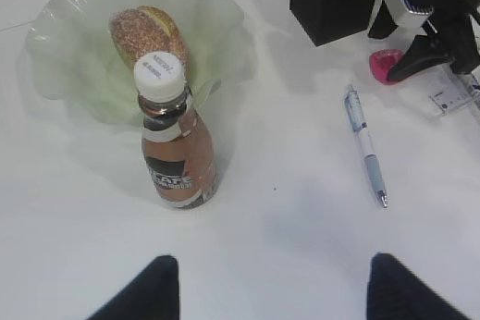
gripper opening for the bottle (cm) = 5
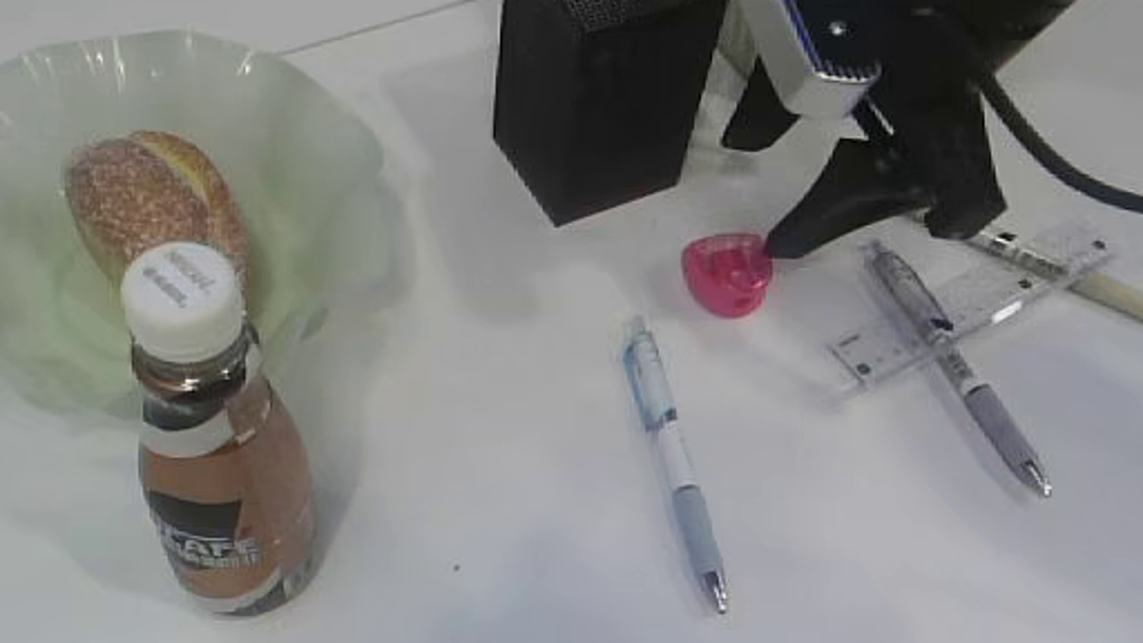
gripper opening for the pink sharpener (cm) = 4
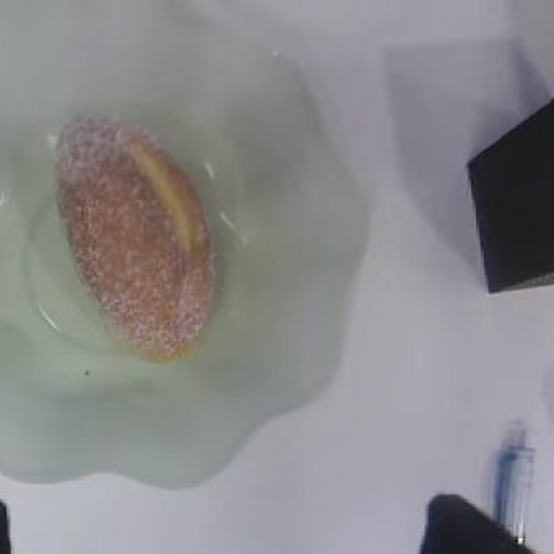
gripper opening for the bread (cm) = 6
